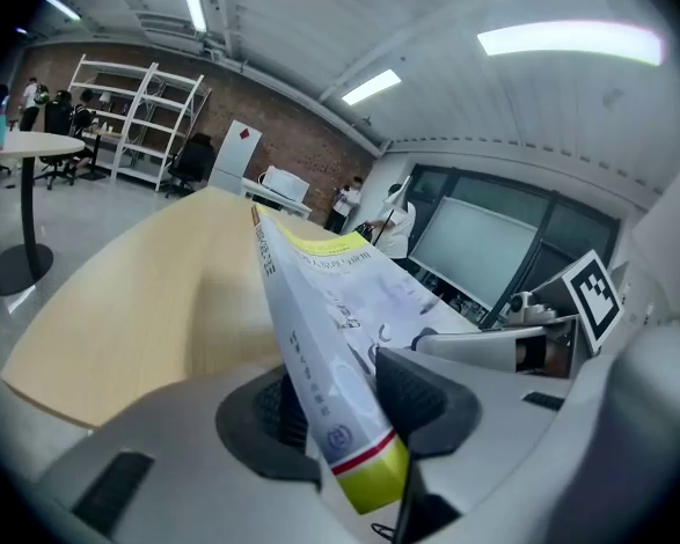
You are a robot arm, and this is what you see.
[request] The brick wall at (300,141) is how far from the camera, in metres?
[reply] approximately 2.983m
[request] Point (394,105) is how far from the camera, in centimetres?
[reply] approximately 202.8cm
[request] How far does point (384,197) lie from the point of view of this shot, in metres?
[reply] approximately 3.284m
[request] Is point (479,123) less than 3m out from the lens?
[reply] yes
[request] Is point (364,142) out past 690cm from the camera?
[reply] no
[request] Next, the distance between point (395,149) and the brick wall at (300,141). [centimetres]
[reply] approximately 200.2cm
